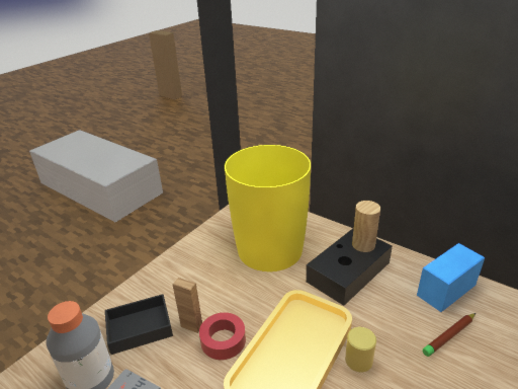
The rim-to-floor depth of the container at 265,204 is 14.4 centimeters.
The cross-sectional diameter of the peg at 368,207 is 3.2 centimeters.
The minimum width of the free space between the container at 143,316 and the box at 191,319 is 1.2 centimeters.
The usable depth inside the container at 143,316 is 1.7 centimeters.
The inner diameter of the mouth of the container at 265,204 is 11.3 centimeters.
